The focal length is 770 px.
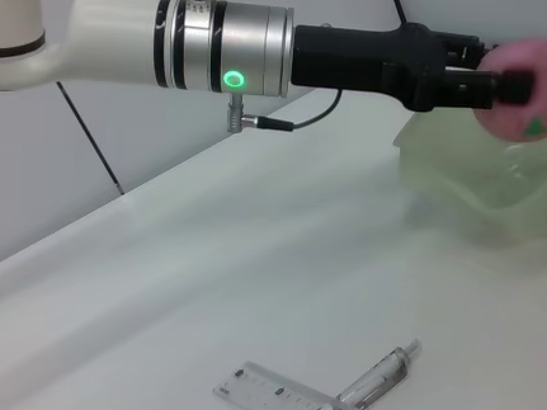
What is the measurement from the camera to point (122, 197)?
86.1cm

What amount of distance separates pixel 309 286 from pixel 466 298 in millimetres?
123

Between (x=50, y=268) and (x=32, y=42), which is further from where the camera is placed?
(x=50, y=268)

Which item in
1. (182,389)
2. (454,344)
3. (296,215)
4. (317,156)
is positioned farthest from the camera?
(317,156)

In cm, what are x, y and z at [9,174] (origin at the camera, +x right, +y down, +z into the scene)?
(-27.6, -3.2, 82.0)

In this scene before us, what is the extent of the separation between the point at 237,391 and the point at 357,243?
153 millimetres

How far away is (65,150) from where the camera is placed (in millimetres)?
834

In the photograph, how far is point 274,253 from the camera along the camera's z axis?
1.970 ft

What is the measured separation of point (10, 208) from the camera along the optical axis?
0.830 meters

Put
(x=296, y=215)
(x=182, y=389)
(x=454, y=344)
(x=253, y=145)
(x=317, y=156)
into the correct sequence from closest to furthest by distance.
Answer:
1. (x=454, y=344)
2. (x=182, y=389)
3. (x=296, y=215)
4. (x=317, y=156)
5. (x=253, y=145)

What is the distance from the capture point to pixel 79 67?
0.445 metres

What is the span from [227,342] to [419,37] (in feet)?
0.767

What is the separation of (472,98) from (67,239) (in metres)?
0.501

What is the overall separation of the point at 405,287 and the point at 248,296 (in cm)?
12.6

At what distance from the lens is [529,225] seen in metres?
0.463

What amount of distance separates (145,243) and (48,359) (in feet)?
0.524

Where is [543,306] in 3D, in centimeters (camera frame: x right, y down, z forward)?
(14.9, 5.6, 42.1)

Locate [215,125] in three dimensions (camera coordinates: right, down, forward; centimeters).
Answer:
(-6.8, -9.3, 89.7)

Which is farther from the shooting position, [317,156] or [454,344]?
[317,156]

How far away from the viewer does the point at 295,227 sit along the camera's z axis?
0.626m

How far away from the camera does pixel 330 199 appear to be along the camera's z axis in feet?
2.112

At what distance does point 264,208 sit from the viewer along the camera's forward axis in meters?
0.681

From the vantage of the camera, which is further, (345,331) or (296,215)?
(296,215)
